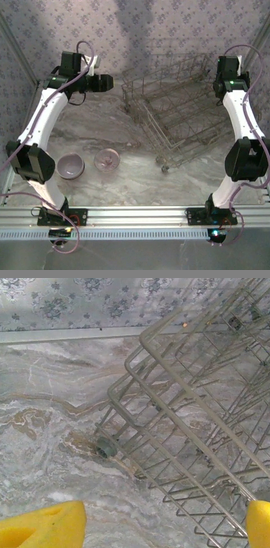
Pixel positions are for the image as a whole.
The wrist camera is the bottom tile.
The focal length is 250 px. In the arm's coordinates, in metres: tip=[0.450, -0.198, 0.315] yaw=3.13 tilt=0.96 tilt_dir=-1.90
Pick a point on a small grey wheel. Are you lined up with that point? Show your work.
Small grey wheel: pixel (104, 446)
Spot straight below the gripper: (78, 530)
Offset right in the picture ~ 0.017 m
Offset up in the picture ~ 0.113 m
Picture right, in the arm's axes = (cos(yaw), sin(yaw)) = (cos(3.13), sin(3.13)) = (-1.000, 0.012)
Picture up, in the arm's axes = (-sin(yaw), cos(yaw)) = (-0.012, -1.000)
Move = offset right * picture right + offset up * picture up = 0.017 * (-1.000, 0.012) + 0.113 * (-0.012, -1.000) = (-0.018, -0.113) m
Goal = tip + move = (0.450, -0.198) + (-0.018, -0.113) = (0.432, -0.311) m
Length of the move = sqrt((-0.018)**2 + (-0.113)**2) = 0.114 m
Lined up (within 0.02 m)? 0.114 >= 0.02, so no
